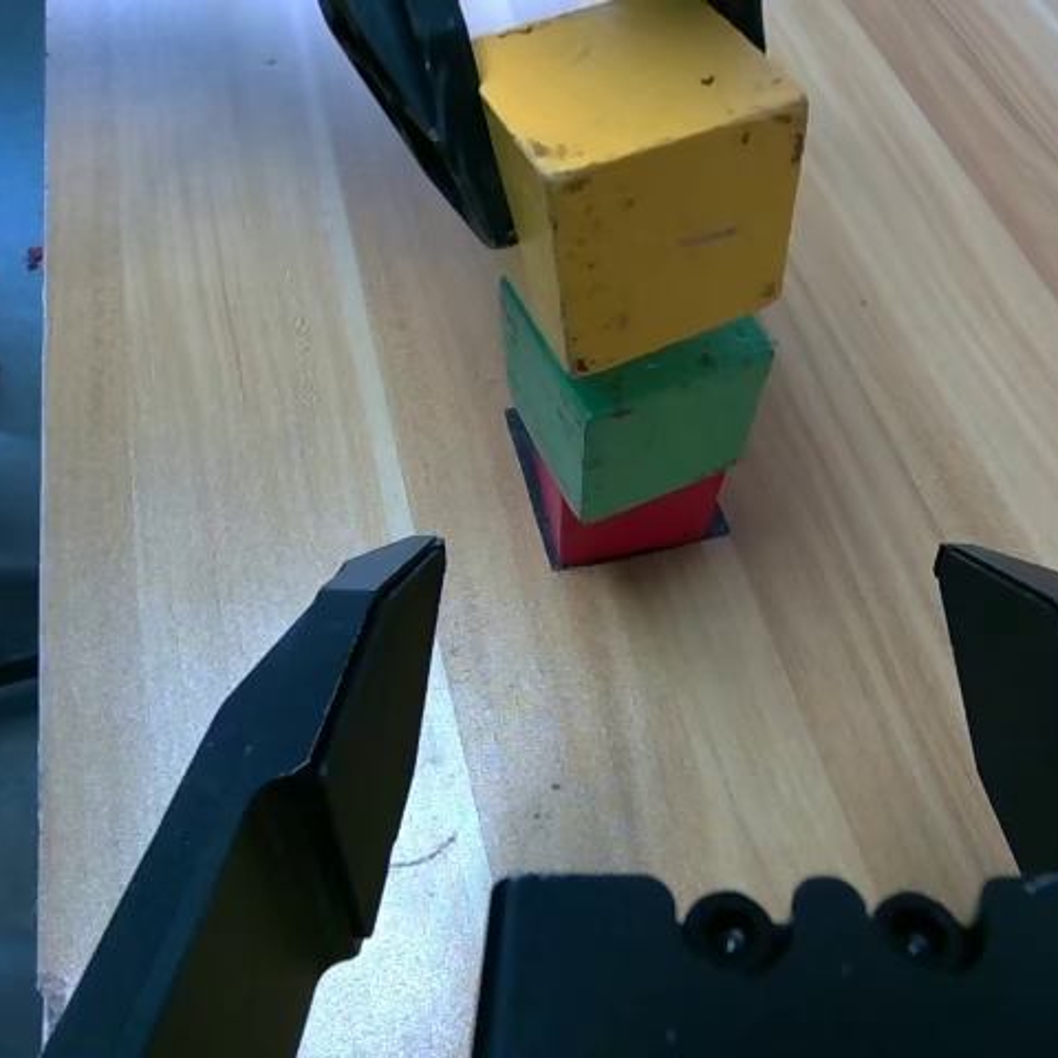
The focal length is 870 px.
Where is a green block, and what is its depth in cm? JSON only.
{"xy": [644, 422], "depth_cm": 16.2}
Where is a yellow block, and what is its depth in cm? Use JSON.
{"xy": [635, 166], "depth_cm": 11.5}
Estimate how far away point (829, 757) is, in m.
0.205
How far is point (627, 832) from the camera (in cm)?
19.4
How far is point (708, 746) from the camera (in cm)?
20.5
